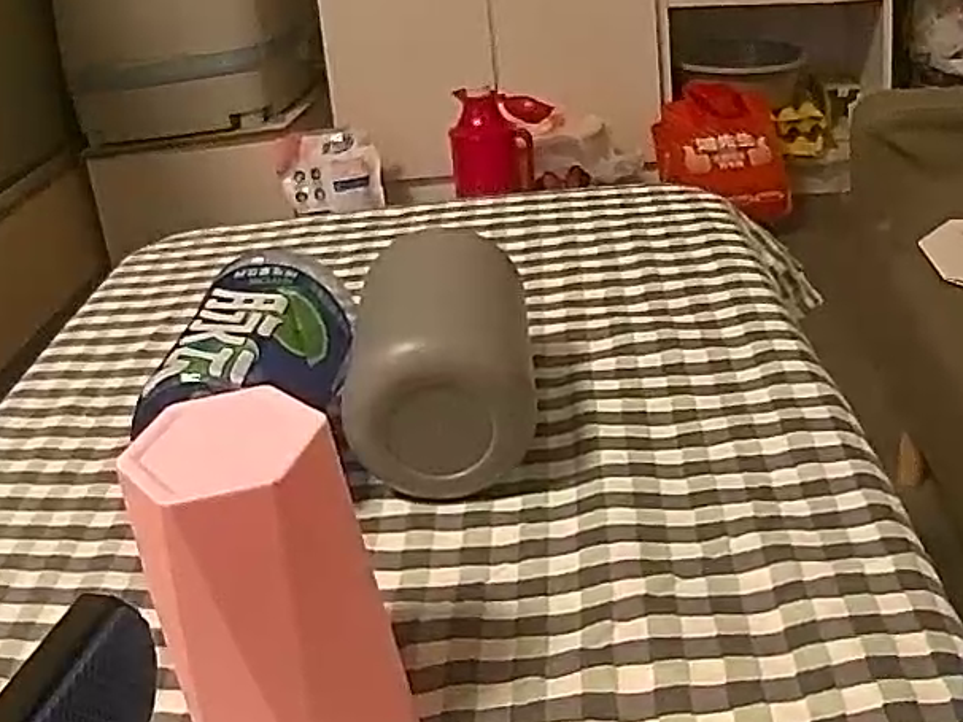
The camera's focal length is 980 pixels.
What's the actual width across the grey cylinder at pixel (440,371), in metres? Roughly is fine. The grey cylinder at pixel (440,371): about 0.06 metres.
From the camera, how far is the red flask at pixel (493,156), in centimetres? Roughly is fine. 168 centimetres or so.
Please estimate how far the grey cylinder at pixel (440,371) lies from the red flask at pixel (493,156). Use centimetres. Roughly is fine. Around 139 centimetres, point to point.
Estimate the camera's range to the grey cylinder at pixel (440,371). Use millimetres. Approximately 330 millimetres.
